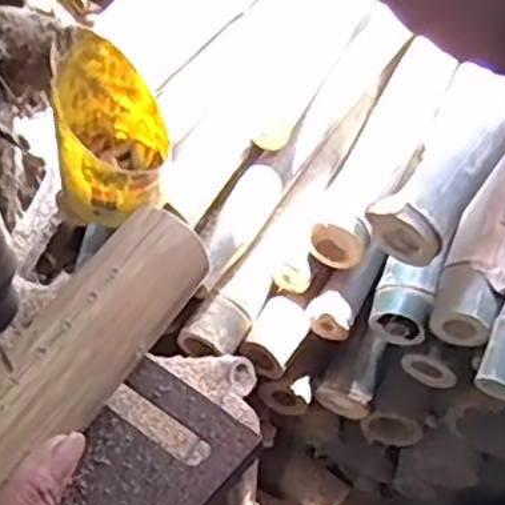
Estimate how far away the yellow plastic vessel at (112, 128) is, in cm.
64.0
